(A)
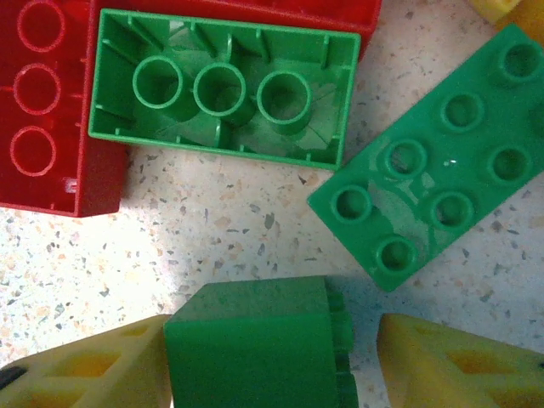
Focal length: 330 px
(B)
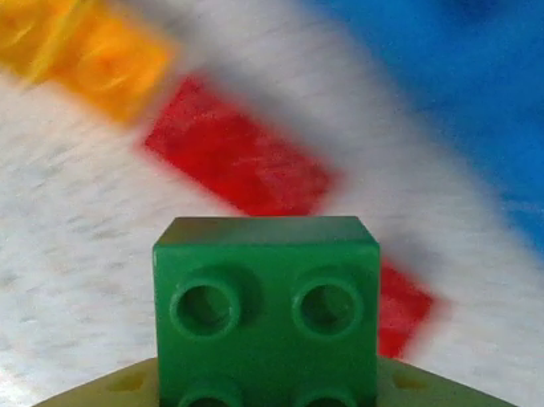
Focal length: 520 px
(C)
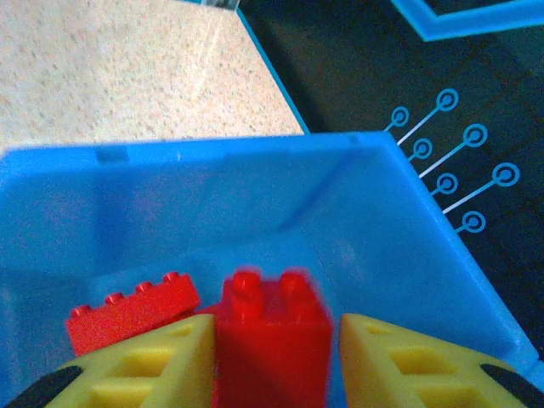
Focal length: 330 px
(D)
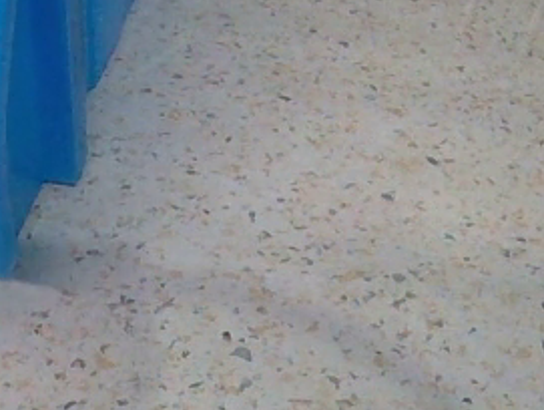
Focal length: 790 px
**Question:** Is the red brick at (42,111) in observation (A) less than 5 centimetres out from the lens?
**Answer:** no

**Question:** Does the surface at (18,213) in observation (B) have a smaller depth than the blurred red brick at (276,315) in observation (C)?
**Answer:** no

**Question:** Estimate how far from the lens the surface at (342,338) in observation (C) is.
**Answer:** ~8.9 centimetres

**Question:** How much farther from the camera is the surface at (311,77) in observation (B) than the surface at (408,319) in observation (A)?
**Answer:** 10.5 centimetres

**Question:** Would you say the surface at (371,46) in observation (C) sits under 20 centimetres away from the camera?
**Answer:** no

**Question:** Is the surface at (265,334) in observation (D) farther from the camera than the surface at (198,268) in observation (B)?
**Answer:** yes

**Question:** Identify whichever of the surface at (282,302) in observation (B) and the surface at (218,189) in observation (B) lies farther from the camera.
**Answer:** the surface at (218,189) in observation (B)

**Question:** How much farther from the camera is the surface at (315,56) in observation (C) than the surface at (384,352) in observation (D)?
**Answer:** 15.8 centimetres

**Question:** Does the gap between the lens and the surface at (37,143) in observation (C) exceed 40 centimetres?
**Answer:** no

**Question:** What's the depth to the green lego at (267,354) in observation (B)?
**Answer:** ~6.9 centimetres

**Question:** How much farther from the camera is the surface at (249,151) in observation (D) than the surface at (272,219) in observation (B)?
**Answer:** 18.9 centimetres

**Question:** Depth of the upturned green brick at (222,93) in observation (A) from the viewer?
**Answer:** ~9.7 centimetres

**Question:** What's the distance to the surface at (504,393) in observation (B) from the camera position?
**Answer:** ~21.1 centimetres

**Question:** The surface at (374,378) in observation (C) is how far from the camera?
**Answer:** ~6.4 centimetres

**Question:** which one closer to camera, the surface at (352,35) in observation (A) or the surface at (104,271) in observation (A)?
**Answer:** the surface at (352,35) in observation (A)

